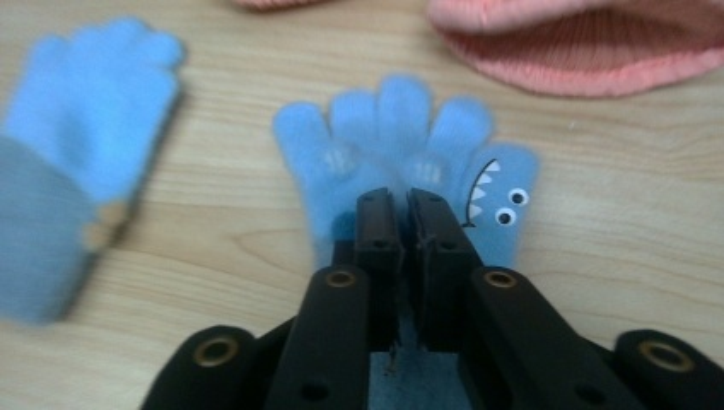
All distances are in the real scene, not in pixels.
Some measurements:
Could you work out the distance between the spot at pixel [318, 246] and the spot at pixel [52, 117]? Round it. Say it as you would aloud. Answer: Twelve centimetres.
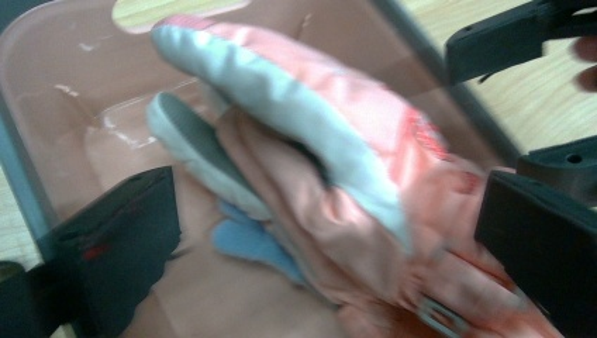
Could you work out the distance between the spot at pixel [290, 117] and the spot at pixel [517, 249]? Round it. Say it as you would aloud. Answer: Seven centimetres.
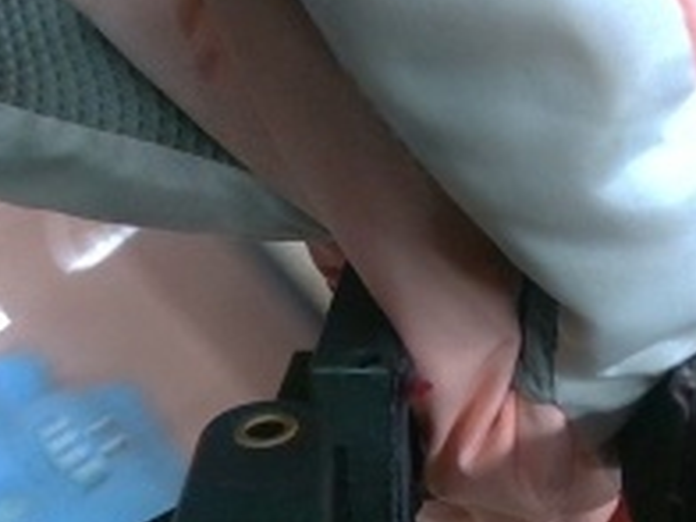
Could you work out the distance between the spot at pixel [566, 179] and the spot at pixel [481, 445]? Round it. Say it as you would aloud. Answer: Four centimetres.
